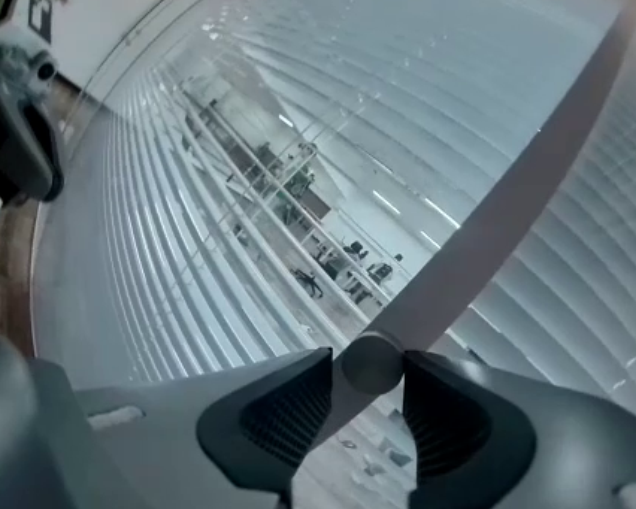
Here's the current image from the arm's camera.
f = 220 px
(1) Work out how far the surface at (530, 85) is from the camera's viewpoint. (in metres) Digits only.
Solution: 0.119
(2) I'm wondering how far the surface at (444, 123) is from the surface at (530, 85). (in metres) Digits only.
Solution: 0.105
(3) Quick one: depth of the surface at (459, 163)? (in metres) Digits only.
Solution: 0.142
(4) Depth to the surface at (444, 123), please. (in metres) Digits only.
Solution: 0.153
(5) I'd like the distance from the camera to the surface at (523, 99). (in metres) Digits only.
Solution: 0.122
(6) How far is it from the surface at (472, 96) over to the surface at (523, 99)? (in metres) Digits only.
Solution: 0.049
